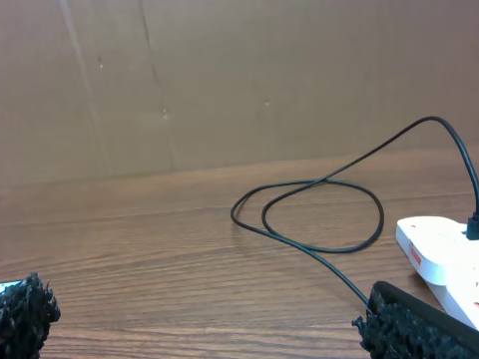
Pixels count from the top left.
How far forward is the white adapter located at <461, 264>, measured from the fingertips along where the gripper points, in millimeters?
I'd say 142 millimeters.
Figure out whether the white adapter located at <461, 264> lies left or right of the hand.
Right, that's it.
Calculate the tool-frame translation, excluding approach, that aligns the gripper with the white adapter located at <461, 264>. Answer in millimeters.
Move 207 millimeters right and 105 millimeters down.
